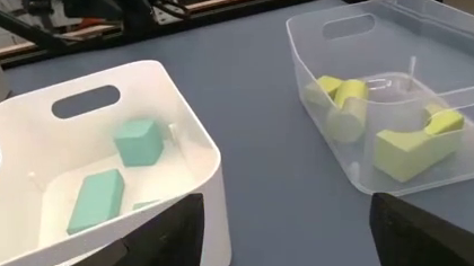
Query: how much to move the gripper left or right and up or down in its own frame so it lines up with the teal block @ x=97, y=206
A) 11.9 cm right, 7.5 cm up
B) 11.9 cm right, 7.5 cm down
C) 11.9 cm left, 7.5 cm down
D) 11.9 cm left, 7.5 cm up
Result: C
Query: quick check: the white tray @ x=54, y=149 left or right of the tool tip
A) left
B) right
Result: A
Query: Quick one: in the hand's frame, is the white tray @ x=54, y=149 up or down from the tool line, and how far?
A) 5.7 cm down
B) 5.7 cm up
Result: A
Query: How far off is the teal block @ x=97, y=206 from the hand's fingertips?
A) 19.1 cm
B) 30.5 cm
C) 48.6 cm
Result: A
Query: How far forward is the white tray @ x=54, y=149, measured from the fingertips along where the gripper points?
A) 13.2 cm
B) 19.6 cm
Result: B
